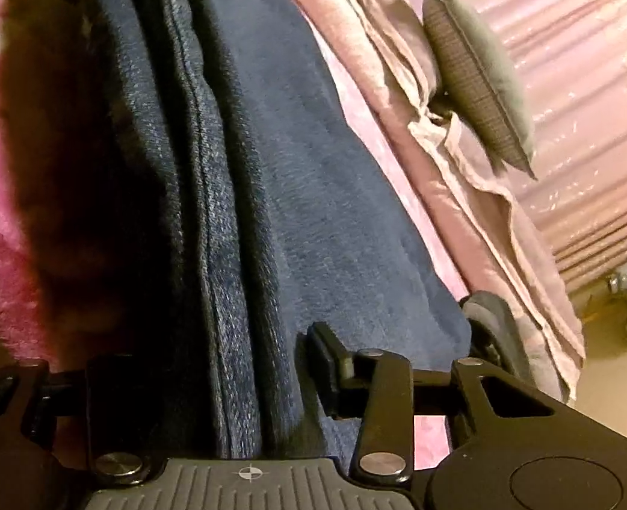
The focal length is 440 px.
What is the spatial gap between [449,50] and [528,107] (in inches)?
7.94

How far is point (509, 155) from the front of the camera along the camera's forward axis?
77.8cm

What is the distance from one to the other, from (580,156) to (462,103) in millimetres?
951

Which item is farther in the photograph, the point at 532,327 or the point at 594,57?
the point at 594,57

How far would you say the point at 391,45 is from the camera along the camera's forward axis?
0.724m

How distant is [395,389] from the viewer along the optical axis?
0.082 m

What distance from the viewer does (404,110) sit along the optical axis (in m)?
0.733

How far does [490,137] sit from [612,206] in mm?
1018

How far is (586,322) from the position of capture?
1495mm

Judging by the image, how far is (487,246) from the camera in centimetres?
76.3

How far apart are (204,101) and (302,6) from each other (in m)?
0.713

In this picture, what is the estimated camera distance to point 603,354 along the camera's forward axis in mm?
1413

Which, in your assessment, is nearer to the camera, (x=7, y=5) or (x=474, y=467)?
(x=474, y=467)

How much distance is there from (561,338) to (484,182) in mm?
373

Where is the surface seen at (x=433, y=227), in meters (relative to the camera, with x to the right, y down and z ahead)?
(0.221, -0.047, 0.786)

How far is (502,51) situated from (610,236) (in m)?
1.066

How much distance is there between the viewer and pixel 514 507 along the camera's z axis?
0.048 meters

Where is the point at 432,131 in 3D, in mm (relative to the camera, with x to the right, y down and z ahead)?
(216, -211, 737)

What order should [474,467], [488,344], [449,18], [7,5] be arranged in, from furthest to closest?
[449,18] > [488,344] > [7,5] > [474,467]

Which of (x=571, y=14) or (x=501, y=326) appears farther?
(x=571, y=14)

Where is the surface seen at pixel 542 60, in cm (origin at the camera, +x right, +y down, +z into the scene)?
(87.7, -68.0, 135.6)

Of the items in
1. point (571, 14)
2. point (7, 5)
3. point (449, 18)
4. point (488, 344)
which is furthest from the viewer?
point (571, 14)

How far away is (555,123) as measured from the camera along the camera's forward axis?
1410mm
